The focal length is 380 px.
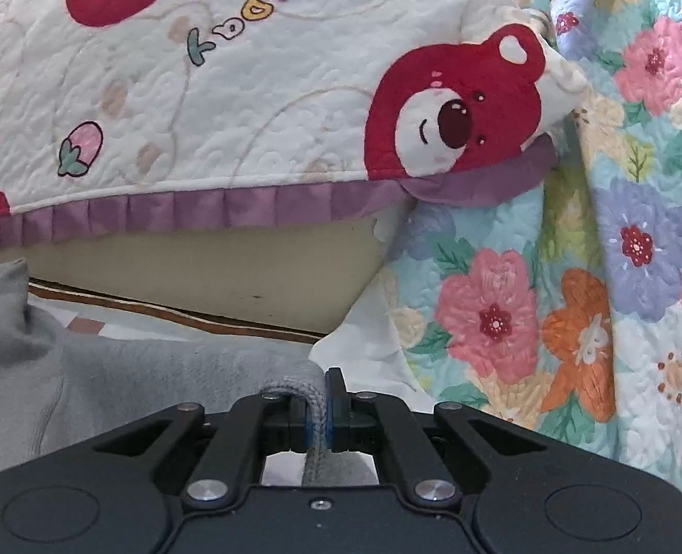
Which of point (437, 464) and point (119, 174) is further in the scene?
point (119, 174)

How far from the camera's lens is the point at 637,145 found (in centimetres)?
35.0

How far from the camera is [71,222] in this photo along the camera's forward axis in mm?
397

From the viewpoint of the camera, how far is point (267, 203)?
40.6cm

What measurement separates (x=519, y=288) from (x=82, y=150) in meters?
0.555

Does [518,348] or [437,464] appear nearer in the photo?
[437,464]

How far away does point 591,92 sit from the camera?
387 millimetres

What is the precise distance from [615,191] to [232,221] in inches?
17.31

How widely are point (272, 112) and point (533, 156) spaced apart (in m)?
0.311

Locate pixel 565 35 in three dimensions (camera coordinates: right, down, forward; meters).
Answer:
(0.316, -0.338, 0.394)

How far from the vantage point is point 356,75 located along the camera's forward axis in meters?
0.377

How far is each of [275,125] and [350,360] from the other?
281 mm

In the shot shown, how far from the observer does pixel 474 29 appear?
358mm

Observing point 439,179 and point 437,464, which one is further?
point 439,179

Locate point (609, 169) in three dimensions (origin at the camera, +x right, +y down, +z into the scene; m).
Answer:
(0.320, -0.130, 0.365)

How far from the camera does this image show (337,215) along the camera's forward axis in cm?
41.1

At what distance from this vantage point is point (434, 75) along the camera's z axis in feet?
1.211

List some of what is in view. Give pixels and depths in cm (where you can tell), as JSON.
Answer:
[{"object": "ribbed cuff", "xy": [317, 410]}, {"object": "floral quilt", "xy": [637, 244], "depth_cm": 32.4}, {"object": "purple frill", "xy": [257, 206], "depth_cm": 40.7}, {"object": "grey sleeve", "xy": [109, 378]}]
